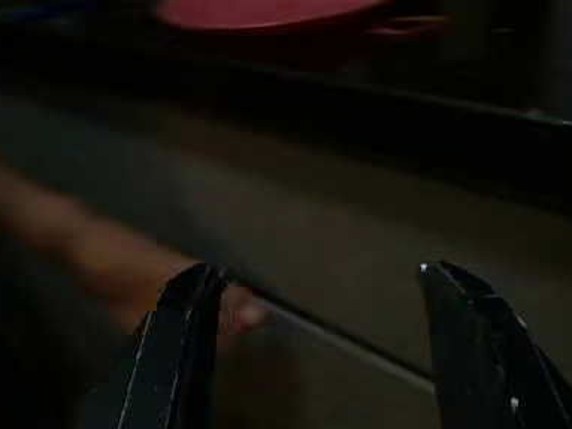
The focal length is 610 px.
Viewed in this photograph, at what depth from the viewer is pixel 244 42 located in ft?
1.502

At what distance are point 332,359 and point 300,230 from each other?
0.135 meters

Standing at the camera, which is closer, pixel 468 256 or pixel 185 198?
pixel 468 256

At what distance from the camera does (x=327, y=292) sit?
0.507m

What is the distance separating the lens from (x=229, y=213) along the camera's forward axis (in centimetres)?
55.1

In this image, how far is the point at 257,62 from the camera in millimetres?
417

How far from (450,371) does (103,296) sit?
1.557ft

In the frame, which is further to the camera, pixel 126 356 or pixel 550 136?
pixel 550 136

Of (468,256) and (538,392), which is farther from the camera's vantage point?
(468,256)

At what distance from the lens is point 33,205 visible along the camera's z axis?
0.521 metres

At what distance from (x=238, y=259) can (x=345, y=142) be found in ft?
0.754

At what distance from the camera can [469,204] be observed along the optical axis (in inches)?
14.22

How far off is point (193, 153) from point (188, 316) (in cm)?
47.1

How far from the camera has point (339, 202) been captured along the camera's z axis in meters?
0.442

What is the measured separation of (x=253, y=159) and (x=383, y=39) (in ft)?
0.451

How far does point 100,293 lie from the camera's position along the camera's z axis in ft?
1.730

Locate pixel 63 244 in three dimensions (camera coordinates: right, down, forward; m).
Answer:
(-0.192, 0.026, 0.522)

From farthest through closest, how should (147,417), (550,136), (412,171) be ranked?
(412,171), (550,136), (147,417)

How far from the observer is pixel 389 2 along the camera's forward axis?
48.2 centimetres

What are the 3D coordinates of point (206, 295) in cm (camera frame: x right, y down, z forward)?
(-1.2, 1.3, 9.5)

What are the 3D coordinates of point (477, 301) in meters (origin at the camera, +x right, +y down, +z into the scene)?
(0.029, 0.013, 0.092)

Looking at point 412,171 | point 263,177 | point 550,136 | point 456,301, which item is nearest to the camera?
point 456,301

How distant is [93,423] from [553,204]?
30.2cm
